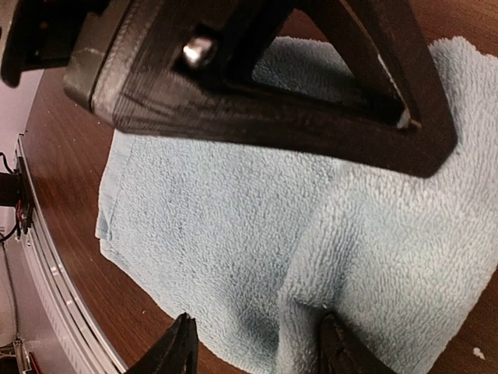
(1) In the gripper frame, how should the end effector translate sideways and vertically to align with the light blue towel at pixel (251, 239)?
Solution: Left 2 mm; up 21 mm.
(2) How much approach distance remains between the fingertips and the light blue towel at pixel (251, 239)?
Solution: 30 mm.
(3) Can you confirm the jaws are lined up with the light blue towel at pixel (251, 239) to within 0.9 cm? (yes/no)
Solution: No.
